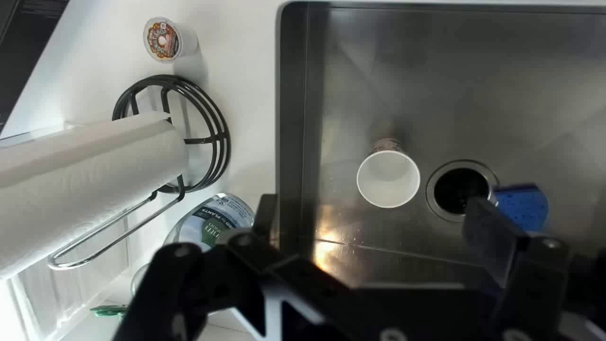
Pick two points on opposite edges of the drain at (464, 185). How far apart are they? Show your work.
Actual span ≈ 11.5 cm
Opposite edges: (429, 206), (491, 171)
Span in the image = √((491 − 429)² + (206 − 171)²) = 71 px
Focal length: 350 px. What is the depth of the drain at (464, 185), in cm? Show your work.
Distance from the camera = focal length × actual span ÷ span in the image = 350 × 11.5 ÷ 71 = 56.7 cm
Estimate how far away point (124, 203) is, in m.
0.347
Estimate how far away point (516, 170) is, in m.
0.557
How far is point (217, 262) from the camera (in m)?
0.112
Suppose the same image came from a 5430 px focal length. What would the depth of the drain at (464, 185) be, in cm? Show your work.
Distance from the camera = focal length × actual span ÷ span in the image = 5430 × 11.5 ÷ 71 = 879.5 cm
